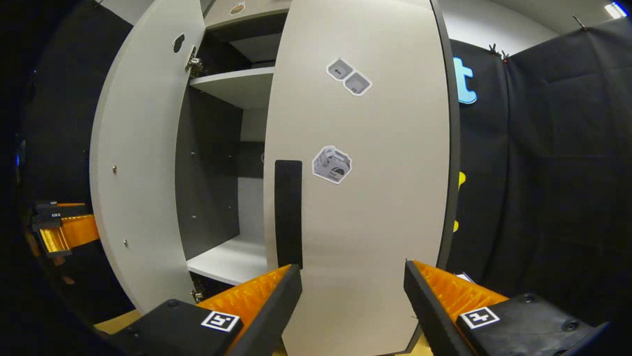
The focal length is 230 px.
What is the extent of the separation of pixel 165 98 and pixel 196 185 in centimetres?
23.1

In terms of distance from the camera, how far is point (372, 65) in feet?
0.87

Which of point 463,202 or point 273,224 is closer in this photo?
point 273,224

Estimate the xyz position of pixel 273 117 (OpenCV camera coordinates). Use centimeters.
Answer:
(-5.8, -9.0, 28.5)

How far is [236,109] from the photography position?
0.59 metres

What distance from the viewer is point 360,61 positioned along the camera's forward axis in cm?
26.5

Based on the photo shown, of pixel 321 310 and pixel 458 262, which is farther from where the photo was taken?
pixel 458 262

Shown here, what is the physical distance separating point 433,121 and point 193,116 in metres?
0.47

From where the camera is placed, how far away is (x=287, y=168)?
0.941ft

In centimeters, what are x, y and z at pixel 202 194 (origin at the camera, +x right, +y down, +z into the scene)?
(-27.7, 4.9, 48.8)

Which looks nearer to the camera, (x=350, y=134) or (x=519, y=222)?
(x=350, y=134)

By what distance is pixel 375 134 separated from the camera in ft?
0.89

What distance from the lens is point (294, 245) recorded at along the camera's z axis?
29.4cm

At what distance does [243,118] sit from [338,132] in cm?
45.6

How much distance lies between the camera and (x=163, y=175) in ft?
1.17

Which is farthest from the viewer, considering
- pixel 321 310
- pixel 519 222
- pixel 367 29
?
pixel 519 222

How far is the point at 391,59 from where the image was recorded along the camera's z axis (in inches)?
10.22

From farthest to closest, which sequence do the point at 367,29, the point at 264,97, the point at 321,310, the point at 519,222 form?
the point at 519,222 > the point at 264,97 > the point at 321,310 > the point at 367,29

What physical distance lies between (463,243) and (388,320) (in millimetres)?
783

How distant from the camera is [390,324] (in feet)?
0.96

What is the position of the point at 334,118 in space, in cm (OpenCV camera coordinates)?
(2.2, -8.7, 27.6)

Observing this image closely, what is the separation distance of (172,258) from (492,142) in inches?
49.03

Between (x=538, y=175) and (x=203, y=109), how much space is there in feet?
4.11
